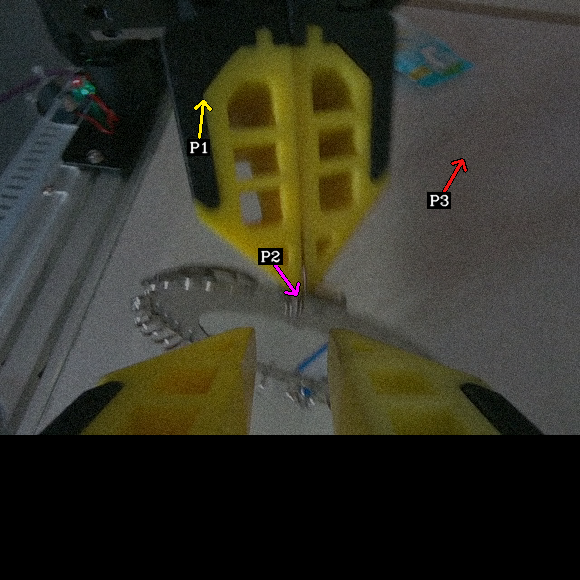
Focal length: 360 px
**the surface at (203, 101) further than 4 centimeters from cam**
yes

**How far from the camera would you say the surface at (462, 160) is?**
It's 36.9 centimeters away.

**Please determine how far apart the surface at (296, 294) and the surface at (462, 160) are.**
About 33.3 centimeters, straight-line.

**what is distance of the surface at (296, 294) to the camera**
It's roughly 10.0 centimeters from the lens.

